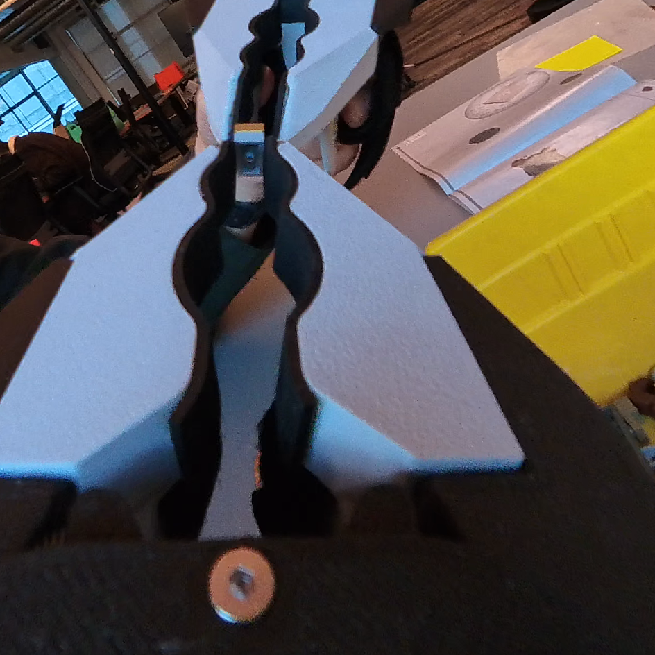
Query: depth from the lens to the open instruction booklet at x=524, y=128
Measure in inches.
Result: The depth is 18.9 in.
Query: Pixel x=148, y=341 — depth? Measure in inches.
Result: Estimated at 3.1 in.
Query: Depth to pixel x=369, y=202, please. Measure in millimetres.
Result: I'd estimate 560 mm.
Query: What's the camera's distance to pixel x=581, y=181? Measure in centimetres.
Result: Approximately 22.8 cm.
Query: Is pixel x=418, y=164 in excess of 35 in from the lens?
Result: No.
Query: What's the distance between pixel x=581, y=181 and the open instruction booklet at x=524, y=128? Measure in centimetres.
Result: ~28.6 cm
